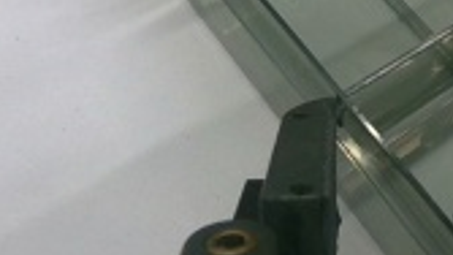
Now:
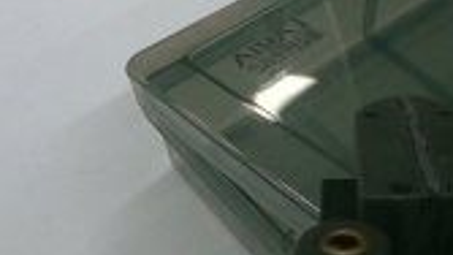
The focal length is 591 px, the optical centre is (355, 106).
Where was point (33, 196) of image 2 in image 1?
[3, 10]
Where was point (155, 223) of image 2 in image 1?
[157, 64]
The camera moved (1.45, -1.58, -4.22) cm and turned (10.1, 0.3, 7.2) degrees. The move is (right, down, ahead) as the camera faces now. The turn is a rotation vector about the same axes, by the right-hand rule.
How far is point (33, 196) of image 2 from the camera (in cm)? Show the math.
Match in image 1: (3, 10)
Lens distortion: small
With the camera's turn undone = (3, 10) rotated by (-10.1, -0.3, -7.2) degrees = (-2, 159)
Disparity in y = 159 − 196 = -37 px
Pixels from centre = 159 − 106 = 53 px
Depth = (focal length × move down − pixels from centre × move ahead) ÷ disparity = (591 × (-1.58) − 53 × (-4.22)) ÷ (-37) = (-933.78 − (-223.66)) ÷ (-37) = -710.12 ÷ (-37) = 19.2 cm
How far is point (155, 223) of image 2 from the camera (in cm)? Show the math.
Match in image 1: (157, 64)
Lens distortion: small
With the camera's turn undone = (157, 64) rotated by (-10.1, -0.3, -7.2) degrees = (155, 194)
Disparity in y = 194 − 223 = -29 px
Pixels from centre = 194 − 106 = 88 px
Depth = (focal length × move down − pixels from centre × move ahead) ÷ disparity = (591 × (-1.58) − 88 × (-4.22)) ÷ (-29) = (-933.78 − (-371.36)) ÷ (-29) = -562.42 ÷ (-29) = 19.4 cm
